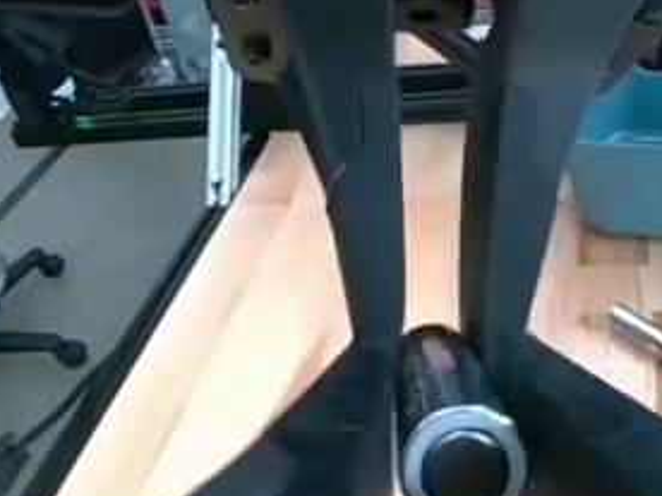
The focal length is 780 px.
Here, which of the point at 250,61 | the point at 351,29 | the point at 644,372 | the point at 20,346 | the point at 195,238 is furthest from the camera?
the point at 20,346

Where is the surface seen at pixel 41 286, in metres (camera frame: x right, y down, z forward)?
(-0.744, 0.098, 2.059)

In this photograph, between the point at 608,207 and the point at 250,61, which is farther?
the point at 608,207

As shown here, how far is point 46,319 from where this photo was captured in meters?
1.942

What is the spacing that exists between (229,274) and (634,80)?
0.320m

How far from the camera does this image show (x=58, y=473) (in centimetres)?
44.8

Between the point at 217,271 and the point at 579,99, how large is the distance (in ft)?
1.511

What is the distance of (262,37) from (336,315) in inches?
14.48

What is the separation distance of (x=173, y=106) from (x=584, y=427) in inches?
28.37

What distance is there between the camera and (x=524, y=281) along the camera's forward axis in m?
0.118

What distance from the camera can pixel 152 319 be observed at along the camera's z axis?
0.537m

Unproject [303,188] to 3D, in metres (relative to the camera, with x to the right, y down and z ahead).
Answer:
(-0.021, -0.048, 0.623)

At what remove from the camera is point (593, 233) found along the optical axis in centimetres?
49.7

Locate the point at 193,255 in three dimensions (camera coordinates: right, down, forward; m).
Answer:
(-0.101, 0.005, 0.584)

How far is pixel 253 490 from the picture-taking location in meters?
0.064

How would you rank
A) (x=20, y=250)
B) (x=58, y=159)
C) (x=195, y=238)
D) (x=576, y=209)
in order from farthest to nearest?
1. (x=58, y=159)
2. (x=20, y=250)
3. (x=195, y=238)
4. (x=576, y=209)

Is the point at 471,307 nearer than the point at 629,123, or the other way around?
the point at 471,307

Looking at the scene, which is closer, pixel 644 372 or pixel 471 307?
pixel 471 307

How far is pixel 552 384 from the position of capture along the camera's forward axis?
84 mm

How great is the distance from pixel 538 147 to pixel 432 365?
0.129 feet

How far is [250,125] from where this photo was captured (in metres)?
0.700

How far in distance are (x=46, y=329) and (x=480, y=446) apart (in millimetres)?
1954

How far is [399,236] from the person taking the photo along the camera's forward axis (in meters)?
0.119
